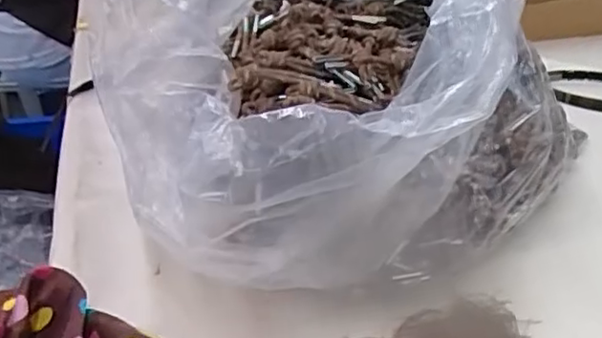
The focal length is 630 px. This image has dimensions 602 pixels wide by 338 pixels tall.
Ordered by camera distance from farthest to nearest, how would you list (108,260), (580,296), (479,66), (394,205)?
(108,260) > (580,296) > (394,205) > (479,66)

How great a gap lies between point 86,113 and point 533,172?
1.715ft

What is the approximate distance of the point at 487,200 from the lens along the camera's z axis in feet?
1.573

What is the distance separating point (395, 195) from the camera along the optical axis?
43.7cm

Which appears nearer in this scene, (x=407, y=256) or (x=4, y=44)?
(x=407, y=256)

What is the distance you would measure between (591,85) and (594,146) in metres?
0.182

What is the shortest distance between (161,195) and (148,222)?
0.038 meters

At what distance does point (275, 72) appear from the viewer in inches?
19.24

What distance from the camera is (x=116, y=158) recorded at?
0.651 meters

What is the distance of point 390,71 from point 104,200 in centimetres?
28.5

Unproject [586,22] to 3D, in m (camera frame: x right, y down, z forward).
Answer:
(0.473, -0.243, 1.002)

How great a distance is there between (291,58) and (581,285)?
0.304 metres

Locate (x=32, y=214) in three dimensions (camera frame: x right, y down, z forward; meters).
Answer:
(-0.414, 0.070, 1.011)

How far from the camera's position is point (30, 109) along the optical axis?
165.8 cm

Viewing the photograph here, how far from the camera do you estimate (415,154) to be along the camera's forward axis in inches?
14.40

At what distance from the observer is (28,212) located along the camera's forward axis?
1.012 meters

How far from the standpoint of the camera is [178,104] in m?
0.475

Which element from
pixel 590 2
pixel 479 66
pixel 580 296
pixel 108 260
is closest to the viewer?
pixel 479 66

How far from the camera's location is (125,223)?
1.896 ft

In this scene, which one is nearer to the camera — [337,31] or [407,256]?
[407,256]

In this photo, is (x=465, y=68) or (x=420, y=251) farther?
(x=420, y=251)

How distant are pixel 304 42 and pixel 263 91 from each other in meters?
0.061

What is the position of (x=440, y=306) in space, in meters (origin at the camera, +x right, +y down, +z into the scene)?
(0.104, 0.102, 0.458)
